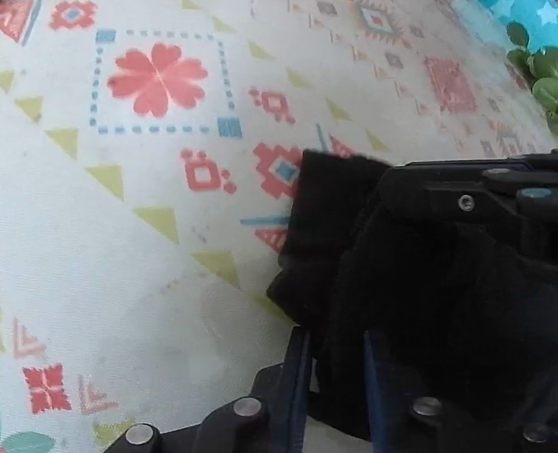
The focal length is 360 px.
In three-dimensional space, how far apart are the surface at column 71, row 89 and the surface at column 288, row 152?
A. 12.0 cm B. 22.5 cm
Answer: A
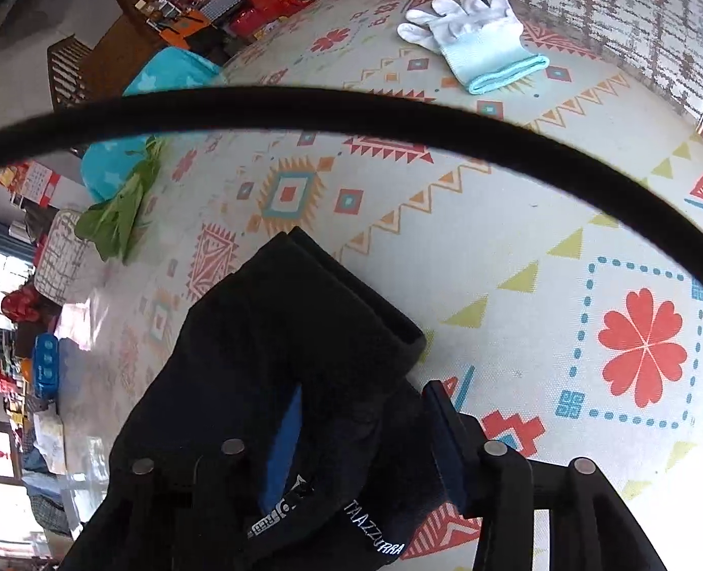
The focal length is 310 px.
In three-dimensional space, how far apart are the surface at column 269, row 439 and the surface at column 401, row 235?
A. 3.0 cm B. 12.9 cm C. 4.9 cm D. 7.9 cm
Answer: B
